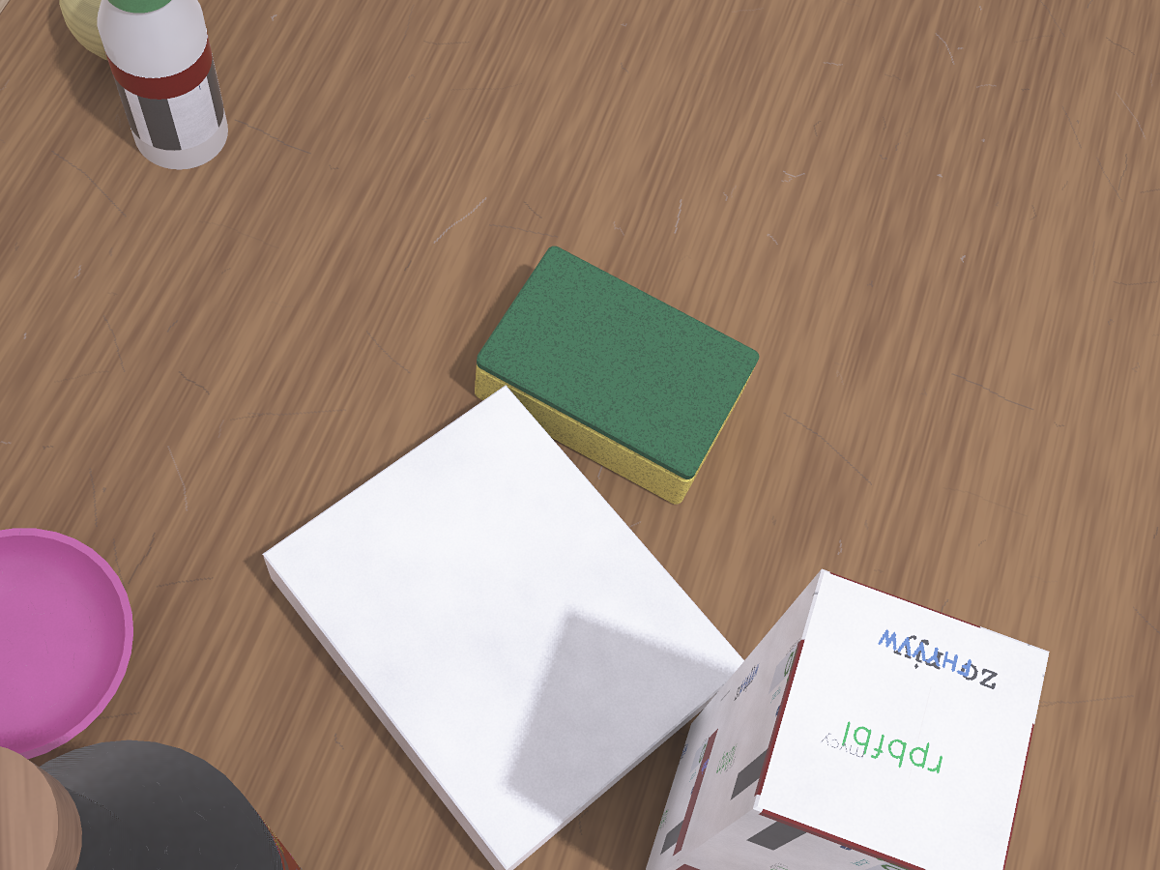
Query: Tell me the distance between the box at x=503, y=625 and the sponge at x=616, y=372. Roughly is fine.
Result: 12 cm
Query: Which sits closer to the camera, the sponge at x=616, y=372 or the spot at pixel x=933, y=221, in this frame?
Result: The sponge at x=616, y=372
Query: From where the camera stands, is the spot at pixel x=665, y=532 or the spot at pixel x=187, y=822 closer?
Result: The spot at pixel x=187, y=822
